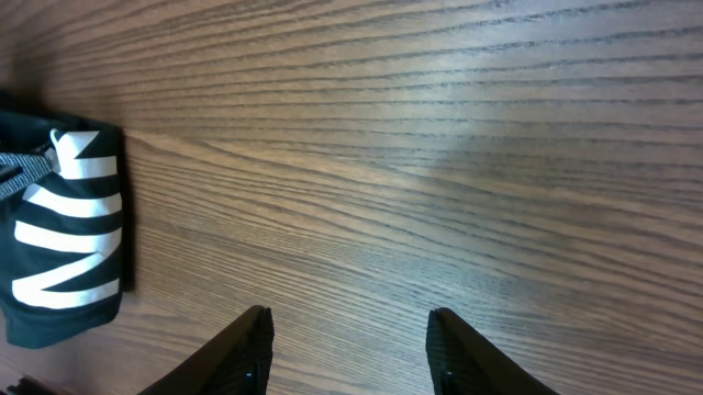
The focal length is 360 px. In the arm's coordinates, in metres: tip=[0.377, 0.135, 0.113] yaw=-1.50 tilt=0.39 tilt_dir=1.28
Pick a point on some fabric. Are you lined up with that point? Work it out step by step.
Fabric: pixel (59, 199)
Going straight down, the gripper lands at: (425, 199)
Offset right in the image ≈ -0.267 m
Offset up in the image ≈ -0.021 m
Image right, in the arm's axes = (cos(yaw), sin(yaw)) = (cos(-1.50), sin(-1.50)) = (0.071, -0.997)
Image up, in the arm's axes = (-sin(yaw), cos(yaw)) = (0.997, 0.071)
Move = offset right * image right + offset up * image up = -0.267 * (0.071, -0.997) + (-0.021) * (0.997, 0.071) = (-0.040, 0.265) m
Target = tip + move = (0.377, 0.135) + (-0.040, 0.265) = (0.337, 0.400) m
Distance to move = sqrt((-0.040)^2 + 0.265^2) = 0.268 m
Lined up (within 0.02 m)? 0.268 >= 0.02, so no
